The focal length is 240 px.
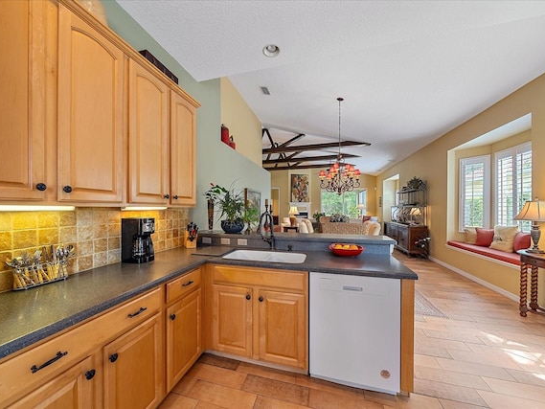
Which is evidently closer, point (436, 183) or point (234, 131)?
point (234, 131)

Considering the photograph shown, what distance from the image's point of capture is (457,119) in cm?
435

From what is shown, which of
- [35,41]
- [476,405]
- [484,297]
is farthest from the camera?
[484,297]

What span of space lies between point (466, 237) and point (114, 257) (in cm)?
599

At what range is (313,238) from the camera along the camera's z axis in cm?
230

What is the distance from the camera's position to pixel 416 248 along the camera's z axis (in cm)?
601

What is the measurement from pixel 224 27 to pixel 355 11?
0.98 metres

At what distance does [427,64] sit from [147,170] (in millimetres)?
3224

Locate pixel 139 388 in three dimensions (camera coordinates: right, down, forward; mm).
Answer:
(-735, 1011, 1269)

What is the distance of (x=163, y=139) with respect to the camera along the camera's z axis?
177cm

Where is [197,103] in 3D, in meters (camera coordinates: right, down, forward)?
(-0.70, -0.93, 2.17)

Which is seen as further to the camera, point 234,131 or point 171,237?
point 234,131

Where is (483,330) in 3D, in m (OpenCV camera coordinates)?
(2.21, 1.33, 2.60)

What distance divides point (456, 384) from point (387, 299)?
950 millimetres

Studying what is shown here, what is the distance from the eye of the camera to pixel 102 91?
128 centimetres

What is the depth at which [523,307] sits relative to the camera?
9.63 ft

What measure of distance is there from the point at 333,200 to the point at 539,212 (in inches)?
335

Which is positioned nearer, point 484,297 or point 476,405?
point 476,405

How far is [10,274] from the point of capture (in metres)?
1.14

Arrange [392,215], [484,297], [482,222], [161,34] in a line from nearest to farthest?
[161,34], [484,297], [482,222], [392,215]

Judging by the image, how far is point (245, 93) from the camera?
4248 mm

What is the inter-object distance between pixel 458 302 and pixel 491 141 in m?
3.08

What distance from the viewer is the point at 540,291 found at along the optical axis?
3.02m
